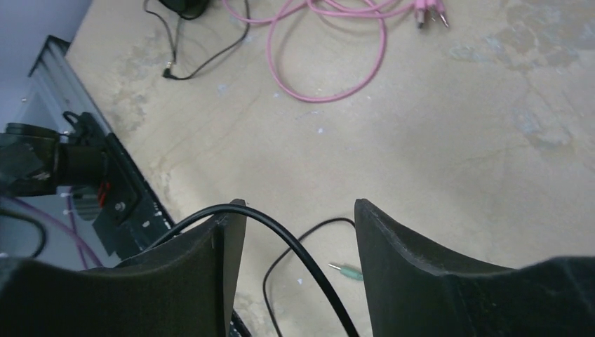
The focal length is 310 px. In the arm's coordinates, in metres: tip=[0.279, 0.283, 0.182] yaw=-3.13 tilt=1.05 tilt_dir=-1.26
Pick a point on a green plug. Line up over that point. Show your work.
Green plug: pixel (348, 270)
Where the gripper would land: (379, 202)
Gap right in the image ≈ -0.033 m
Gap up in the image ≈ -0.070 m
Image right, in the arm's axes = (cos(yaw), sin(yaw)) = (cos(-3.13), sin(-3.13)) = (-1.000, -0.012)
Image up, in the arm's axes = (-sin(yaw), cos(yaw)) = (0.012, -1.000)
Move = gap right · image right + gap up · image up = -0.033 · (-1.000, -0.012) + (-0.070) · (0.012, -1.000) = (0.032, 0.070) m
New position = tip + move = (0.279, 0.283) + (0.032, 0.070) = (0.311, 0.353) m
Distance to move = √(0.032² + 0.070²) = 0.077 m
Already lined up (within 0.02 m)? 0.077 ≥ 0.02, so no
